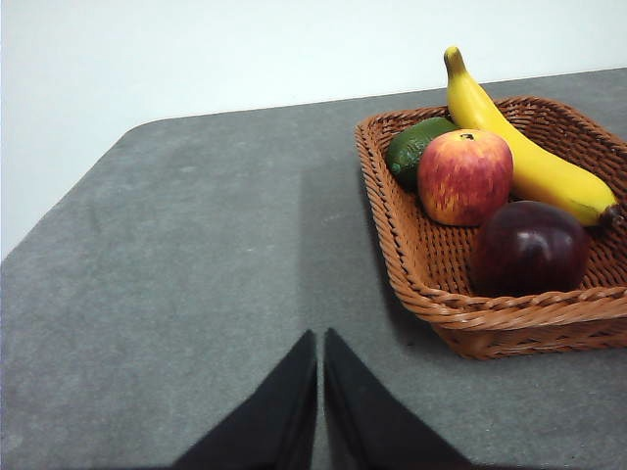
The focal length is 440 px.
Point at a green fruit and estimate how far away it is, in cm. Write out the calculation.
Position in the image: (415, 148)
Edges: (395, 178), (434, 117)
Size in pixels = √((434 − 395)² + (178 − 117)²) = 72 px
Actual size ≈ 6.7 cm
Distance from the camera = focal length × actual size ÷ size in pixels = 440 × 6.7 ÷ 72 = 40.9 cm
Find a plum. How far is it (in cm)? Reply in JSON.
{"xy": [531, 247], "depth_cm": 24.2}
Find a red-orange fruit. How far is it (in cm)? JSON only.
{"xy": [465, 176], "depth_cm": 31.2}
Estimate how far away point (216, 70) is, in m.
0.666
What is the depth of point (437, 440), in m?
0.073
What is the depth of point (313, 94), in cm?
69.5
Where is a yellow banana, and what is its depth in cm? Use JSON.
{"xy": [519, 157], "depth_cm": 35.1}
